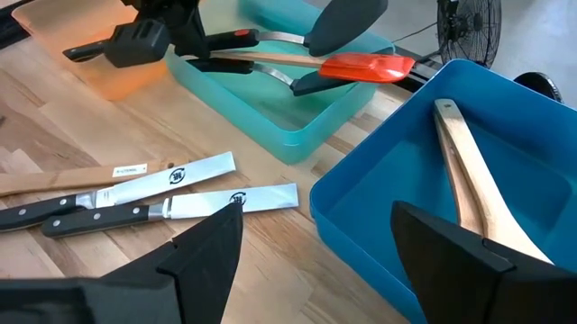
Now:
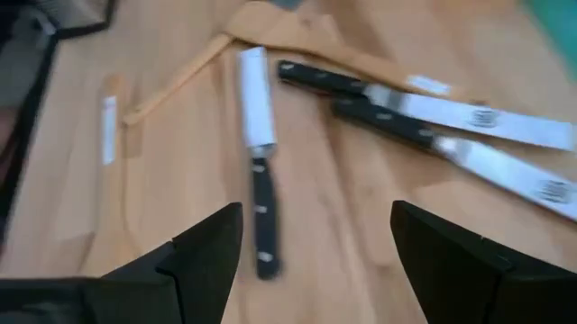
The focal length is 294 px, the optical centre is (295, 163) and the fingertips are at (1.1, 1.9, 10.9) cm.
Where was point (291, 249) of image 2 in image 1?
out of view
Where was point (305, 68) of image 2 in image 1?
[6, 212]
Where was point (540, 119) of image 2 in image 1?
[212, 157]
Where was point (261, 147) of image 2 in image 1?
out of view
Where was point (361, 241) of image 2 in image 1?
out of view
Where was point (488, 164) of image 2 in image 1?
[192, 205]
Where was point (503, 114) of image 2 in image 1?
[189, 165]
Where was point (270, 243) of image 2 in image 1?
out of view
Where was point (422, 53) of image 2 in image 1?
[118, 147]
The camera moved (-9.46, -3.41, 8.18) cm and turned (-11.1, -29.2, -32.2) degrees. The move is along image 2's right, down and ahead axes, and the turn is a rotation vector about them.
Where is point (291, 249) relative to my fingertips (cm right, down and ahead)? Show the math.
Same point in image 1: out of view, so can't triangulate
Depth ≈ 22.7 cm
Right of the camera = (x - centre x) · depth / focal length = (291 - 295) · 22.7 / 294 = -0.3 cm
Down from the camera = (y - centre y) · depth / focal length = (249 - 163) · 22.7 / 294 = 6.6 cm
Offset = (right, down, depth) - fingertips = (-0.3, 6.6, 22.7) - (1.1, 1.9, 10.9) = (-1.4, 4.7, 11.8) cm
Would the fingertips close on that exact spot? no
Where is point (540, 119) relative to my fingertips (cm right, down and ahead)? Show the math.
Same point in image 1: (212, 157)
Lens distortion: small
With the camera's turn undone = (212, 157) rotated by (11.1, 29.2, 32.2) degrees = (391, 99)
Disparity in x = 391 - 540 = -149 px
Pixels from centre = 391 - 295 = 96 px
Depth = (focal length · move right - pixels from centre · move ahead) / disparity = (294 · (-9.46) - 96 · 8.18) / (-149) = (-2781.24 - 785.28) / (-149) = -3566.52 / (-149) = 23.9 cm
Right of the camera ≈ 20.2 cm
Down from the camera ≈ -3.6 cm
Offset = (right, down, depth) - fingertips = (20.2, -3.6, 23.9) - (1.1, 1.9, 10.9) = (19.1, -5.5, 13.0) cm
Would the fingertips close on that exact spot? no
